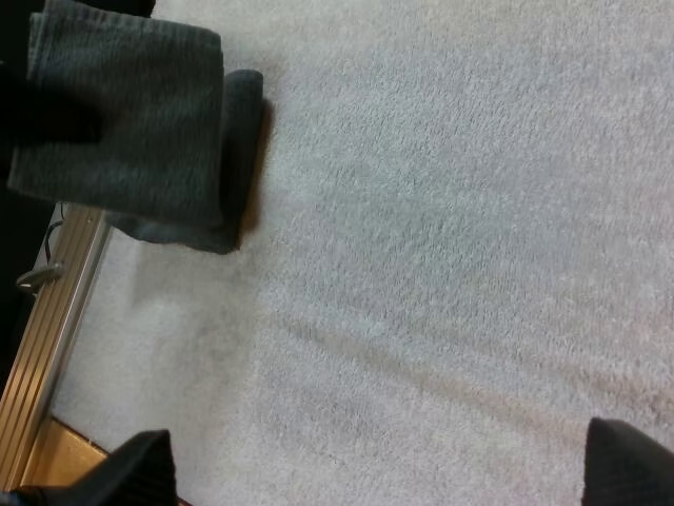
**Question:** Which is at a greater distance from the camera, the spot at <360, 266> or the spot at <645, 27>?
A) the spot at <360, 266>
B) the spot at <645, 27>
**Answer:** A

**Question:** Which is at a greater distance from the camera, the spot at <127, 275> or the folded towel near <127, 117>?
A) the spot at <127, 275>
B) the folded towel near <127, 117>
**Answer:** A

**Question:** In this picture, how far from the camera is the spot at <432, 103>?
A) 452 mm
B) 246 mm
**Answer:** A

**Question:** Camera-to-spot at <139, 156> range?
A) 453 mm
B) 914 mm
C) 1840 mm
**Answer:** A

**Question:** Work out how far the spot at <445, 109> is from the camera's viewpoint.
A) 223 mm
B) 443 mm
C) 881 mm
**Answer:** B

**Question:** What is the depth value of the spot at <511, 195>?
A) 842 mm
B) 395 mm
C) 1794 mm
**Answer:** B

